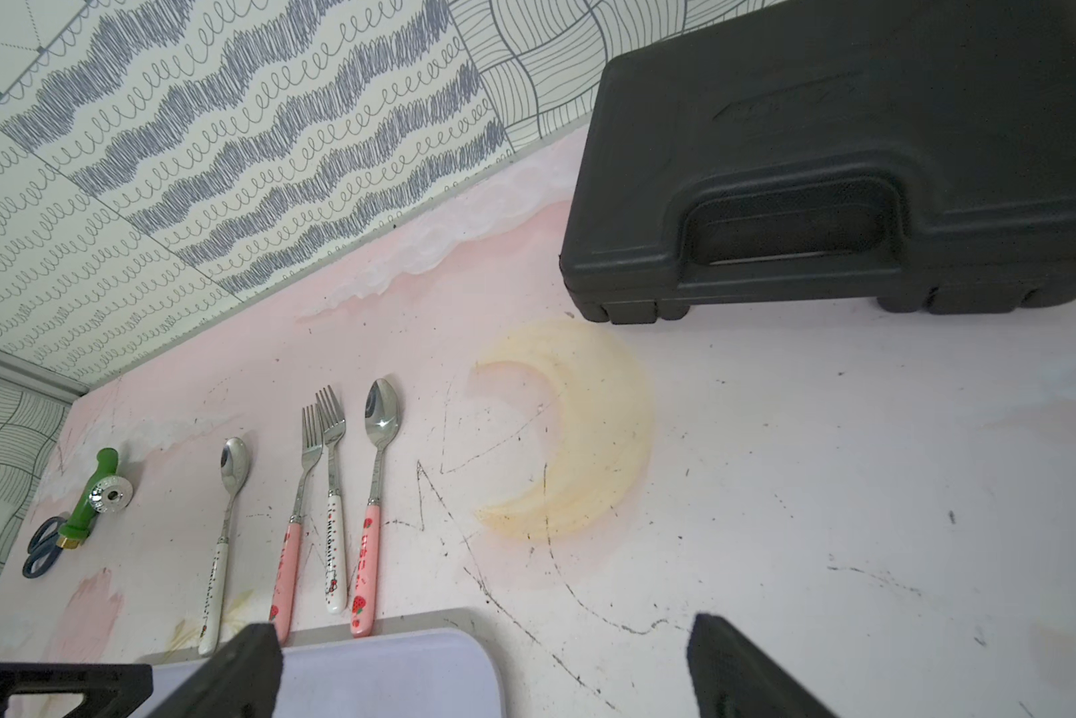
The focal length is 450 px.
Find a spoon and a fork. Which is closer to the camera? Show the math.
Spoon: pixel (384, 403), depth ≈ 36.9 cm
Fork: pixel (326, 403), depth ≈ 42.3 cm
Comparison: 36.9 < 42.3
Closer to the camera: spoon
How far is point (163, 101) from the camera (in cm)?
42.6
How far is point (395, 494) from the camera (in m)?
0.34
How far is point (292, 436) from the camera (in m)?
0.43
